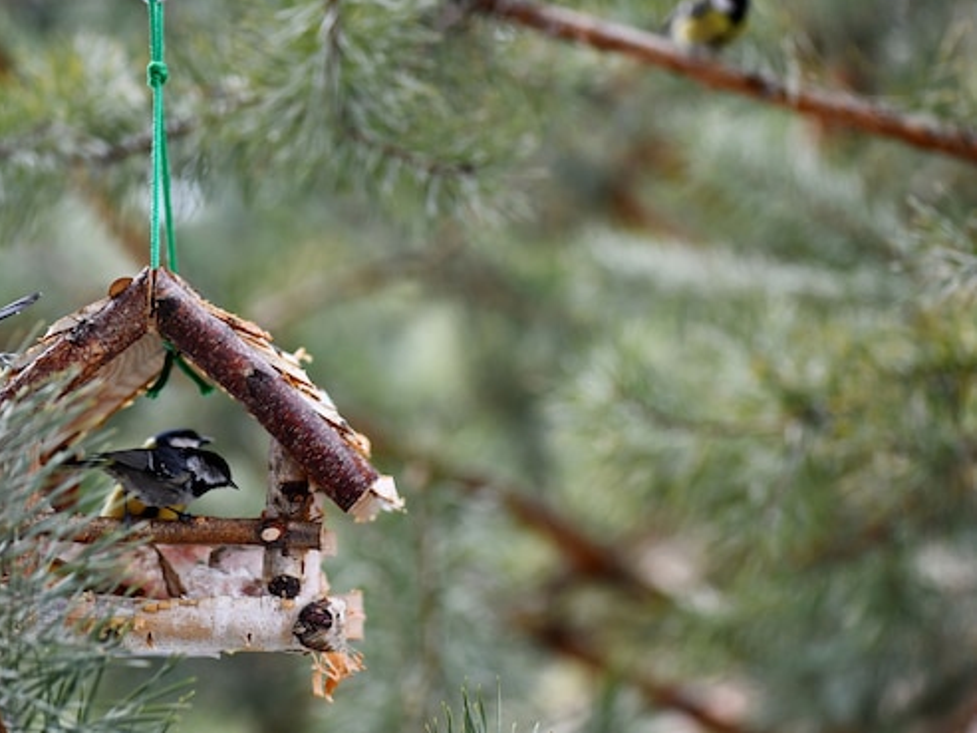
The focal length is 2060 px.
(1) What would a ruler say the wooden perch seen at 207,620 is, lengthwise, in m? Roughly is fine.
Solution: 0.16 metres end to end.
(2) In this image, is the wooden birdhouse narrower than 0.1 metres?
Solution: no
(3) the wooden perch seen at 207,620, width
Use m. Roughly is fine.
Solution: 0.03 metres or so.
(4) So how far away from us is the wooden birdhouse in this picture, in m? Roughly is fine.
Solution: Maybe 1.12 metres.
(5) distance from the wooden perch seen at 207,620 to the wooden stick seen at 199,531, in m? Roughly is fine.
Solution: My estimate is 0.05 metres.
